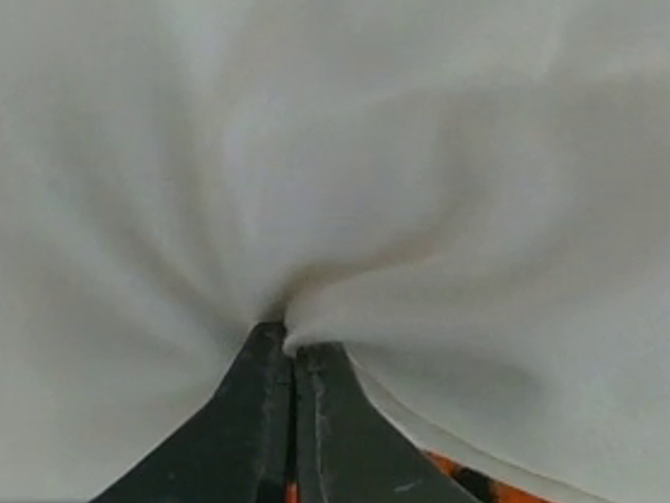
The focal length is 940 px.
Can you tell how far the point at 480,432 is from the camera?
about 17.6 cm
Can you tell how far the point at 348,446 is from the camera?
about 9.4 cm
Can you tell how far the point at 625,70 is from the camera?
about 16.1 cm
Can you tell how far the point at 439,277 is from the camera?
about 16.9 cm
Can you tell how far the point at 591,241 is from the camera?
about 16.9 cm
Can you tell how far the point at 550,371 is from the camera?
about 17.6 cm
